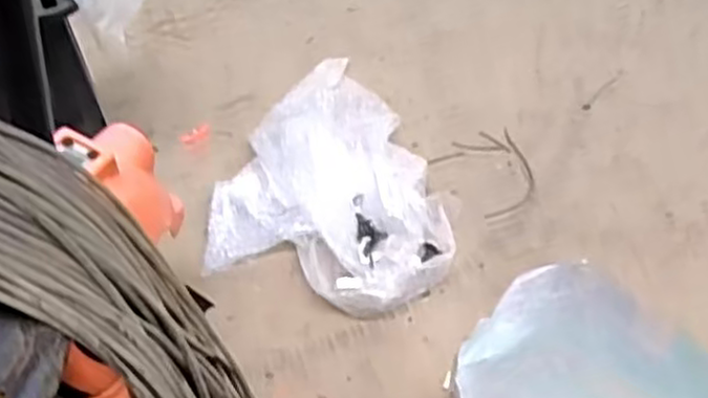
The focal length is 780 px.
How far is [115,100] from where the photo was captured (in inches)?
52.96

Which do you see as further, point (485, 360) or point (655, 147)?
point (655, 147)

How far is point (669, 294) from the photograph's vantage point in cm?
99.9

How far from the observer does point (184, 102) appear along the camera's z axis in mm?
1357

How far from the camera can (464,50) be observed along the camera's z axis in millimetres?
1395

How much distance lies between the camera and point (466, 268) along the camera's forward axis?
1.035m

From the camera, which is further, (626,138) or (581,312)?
(626,138)

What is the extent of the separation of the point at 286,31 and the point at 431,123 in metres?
0.395

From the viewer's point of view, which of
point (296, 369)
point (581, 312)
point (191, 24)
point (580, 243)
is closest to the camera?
point (581, 312)

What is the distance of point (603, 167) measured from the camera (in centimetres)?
116.2

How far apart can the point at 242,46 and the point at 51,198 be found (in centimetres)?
114.5

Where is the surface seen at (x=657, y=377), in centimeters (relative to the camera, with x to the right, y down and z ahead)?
(27.3, 16.2, 70.3)

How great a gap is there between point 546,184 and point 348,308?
36.8 cm

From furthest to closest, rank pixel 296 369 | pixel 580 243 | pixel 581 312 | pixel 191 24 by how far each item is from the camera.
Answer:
1. pixel 191 24
2. pixel 580 243
3. pixel 296 369
4. pixel 581 312

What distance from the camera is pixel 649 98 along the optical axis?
1.273m

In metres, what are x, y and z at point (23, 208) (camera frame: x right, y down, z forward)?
(-0.151, 0.005, 0.349)

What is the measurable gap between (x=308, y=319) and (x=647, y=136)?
1.980 feet

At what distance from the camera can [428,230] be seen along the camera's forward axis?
1.080 m

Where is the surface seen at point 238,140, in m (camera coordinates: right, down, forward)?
(-0.194, -0.097, 1.295)

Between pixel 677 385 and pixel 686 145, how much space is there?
594 millimetres

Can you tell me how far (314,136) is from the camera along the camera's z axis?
116.0 cm

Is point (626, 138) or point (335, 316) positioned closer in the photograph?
point (335, 316)

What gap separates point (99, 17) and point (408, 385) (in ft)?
2.047
